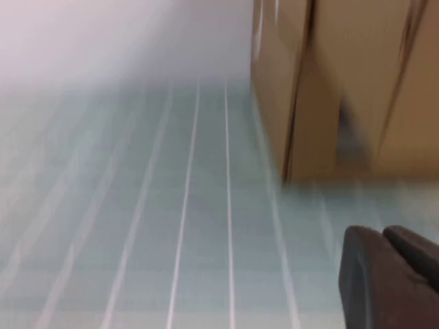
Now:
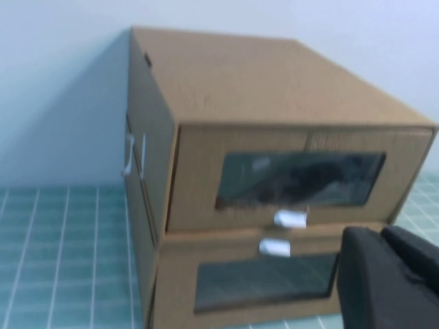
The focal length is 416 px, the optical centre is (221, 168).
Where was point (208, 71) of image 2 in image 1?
out of view
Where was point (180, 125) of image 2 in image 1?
out of view
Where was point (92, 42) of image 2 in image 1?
out of view
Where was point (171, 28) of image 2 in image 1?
out of view
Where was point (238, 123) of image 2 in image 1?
out of view
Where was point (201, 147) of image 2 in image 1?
out of view
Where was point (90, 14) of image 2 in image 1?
out of view
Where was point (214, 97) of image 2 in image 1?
out of view
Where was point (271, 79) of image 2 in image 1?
out of view
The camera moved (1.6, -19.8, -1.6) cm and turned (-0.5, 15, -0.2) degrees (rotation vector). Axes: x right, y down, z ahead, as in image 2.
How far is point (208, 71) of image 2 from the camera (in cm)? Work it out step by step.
Same point in image 1: out of view, so can't triangulate
Estimated depth ≈ 47.9 cm
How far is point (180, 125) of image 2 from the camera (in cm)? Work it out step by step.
Same point in image 1: out of view, so can't triangulate
Estimated depth ≈ 34.8 cm
